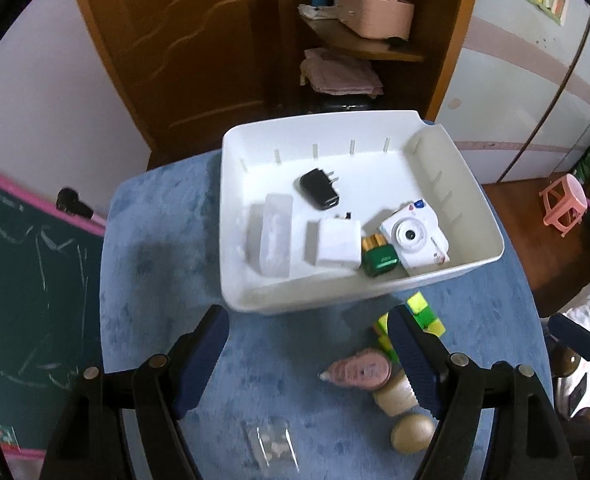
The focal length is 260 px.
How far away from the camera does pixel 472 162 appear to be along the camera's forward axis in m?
0.937

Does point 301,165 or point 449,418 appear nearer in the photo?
point 449,418

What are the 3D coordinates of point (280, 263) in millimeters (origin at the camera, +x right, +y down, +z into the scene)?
(-16, 26, 278)

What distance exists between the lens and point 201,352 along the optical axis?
83 mm

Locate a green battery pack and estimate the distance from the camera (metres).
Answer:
[381, 257], 0.272 metres

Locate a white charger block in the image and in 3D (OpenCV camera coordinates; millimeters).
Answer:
(338, 244), at (50, 5, 291)

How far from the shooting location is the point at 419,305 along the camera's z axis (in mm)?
230

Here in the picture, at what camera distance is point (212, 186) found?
37.7cm

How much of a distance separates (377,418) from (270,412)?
0.399 feet

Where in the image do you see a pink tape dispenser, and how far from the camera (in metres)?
(360, 374), 0.238 metres

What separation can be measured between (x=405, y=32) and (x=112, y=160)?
124.1 cm

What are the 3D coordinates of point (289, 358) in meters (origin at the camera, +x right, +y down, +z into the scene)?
(-0.008, 0.133, 0.266)

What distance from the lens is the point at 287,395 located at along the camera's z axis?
0.808 feet

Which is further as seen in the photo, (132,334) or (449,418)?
(132,334)

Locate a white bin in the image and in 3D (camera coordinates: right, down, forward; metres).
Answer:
(453, 159), at (0.216, -0.111, 0.287)

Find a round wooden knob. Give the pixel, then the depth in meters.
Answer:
(412, 432), 0.200 meters

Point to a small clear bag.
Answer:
[271, 447]

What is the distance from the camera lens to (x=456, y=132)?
0.758m

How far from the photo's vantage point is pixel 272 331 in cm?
28.0

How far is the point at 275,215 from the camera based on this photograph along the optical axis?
0.283 metres

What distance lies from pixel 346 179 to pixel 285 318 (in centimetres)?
21.6

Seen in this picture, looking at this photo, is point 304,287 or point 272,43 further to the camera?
point 272,43

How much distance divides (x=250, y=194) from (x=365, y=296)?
0.215m
